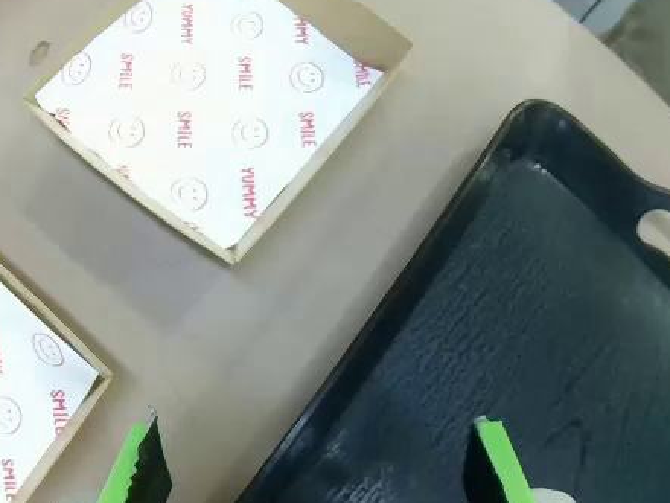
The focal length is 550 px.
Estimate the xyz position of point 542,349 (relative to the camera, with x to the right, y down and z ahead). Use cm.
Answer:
(10.6, 4.9, 26.5)

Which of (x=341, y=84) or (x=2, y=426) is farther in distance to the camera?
(x=341, y=84)

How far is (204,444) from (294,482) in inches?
1.71

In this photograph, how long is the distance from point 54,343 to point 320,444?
0.125 m

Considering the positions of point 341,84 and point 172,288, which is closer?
point 172,288

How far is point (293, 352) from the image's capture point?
0.799 feet

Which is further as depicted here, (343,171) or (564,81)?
(564,81)

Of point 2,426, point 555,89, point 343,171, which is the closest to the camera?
point 2,426

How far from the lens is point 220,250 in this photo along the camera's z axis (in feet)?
0.807

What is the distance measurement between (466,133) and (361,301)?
0.108 m

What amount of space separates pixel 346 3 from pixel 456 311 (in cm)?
16.7

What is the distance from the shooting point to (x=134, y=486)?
10.3 cm

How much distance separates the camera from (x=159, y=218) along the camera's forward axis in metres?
0.248

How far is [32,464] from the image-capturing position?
0.209m

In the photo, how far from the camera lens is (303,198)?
26.2cm

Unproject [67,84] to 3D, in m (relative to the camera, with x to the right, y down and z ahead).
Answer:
(-0.136, -0.088, 0.254)

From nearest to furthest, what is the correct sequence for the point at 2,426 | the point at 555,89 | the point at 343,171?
the point at 2,426, the point at 343,171, the point at 555,89

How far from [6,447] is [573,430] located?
10.93 inches

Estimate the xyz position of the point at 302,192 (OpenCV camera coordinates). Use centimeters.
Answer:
(-1.6, -2.8, 26.3)

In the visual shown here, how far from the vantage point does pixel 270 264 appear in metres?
0.252

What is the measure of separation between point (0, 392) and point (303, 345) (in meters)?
0.143

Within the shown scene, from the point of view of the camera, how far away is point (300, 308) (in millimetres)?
249

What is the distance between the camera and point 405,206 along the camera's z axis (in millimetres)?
269
